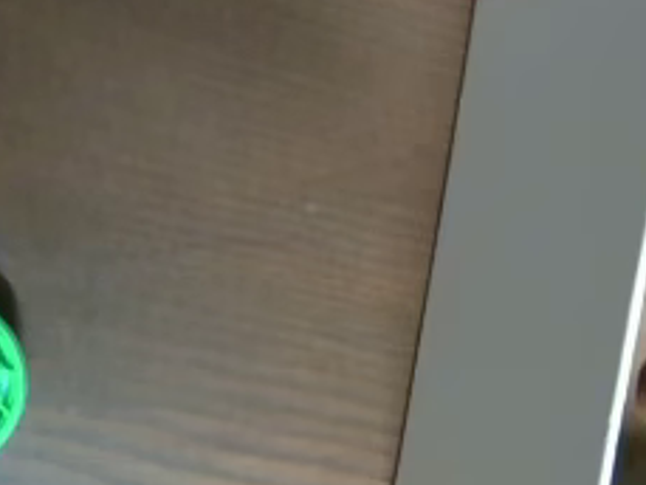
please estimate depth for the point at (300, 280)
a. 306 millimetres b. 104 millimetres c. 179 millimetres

a.

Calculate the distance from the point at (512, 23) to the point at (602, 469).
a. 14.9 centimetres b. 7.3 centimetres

a.

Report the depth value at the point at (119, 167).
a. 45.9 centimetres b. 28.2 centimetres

b.

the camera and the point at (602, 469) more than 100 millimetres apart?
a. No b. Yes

b.

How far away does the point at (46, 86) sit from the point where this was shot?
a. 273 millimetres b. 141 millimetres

a.

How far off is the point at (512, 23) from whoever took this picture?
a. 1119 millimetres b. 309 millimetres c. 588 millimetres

b.

